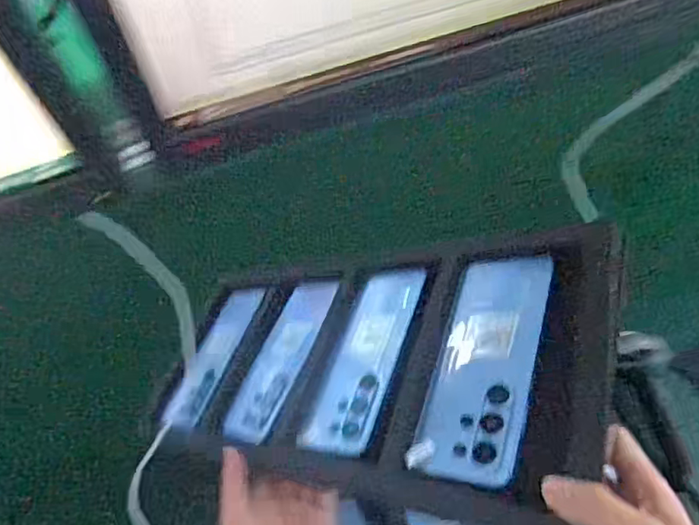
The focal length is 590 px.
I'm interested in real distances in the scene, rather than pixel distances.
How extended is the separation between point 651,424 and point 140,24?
23.57 inches

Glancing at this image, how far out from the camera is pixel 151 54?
0.240 metres

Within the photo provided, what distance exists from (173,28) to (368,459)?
442mm

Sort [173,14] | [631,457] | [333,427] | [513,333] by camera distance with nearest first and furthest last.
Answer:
[173,14], [631,457], [513,333], [333,427]

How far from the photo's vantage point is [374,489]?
0.557 meters

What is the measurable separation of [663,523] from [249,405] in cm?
34.8

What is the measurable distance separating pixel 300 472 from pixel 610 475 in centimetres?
28.6

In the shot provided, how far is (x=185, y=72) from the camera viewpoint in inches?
10.04

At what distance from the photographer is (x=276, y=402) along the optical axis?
52.6 centimetres

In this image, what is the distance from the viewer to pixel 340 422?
463 mm

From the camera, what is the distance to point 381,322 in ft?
1.659

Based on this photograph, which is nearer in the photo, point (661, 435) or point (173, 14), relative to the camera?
point (173, 14)

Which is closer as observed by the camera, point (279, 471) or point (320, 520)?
point (320, 520)

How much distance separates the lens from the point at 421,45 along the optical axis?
0.312m

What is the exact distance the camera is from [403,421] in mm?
569

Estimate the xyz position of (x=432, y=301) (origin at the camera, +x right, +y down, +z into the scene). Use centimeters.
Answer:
(7.1, 3.3, 49.7)

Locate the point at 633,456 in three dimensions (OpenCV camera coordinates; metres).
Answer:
(0.175, 0.120, 0.361)

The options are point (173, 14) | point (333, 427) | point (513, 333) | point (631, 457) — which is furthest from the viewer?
point (333, 427)

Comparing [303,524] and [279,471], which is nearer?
[303,524]

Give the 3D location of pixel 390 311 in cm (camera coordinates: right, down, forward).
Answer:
(3.5, 4.2, 50.7)

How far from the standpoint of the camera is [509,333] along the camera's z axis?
0.415 m

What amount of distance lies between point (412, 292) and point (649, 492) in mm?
228

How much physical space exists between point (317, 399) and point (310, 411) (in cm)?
1.2
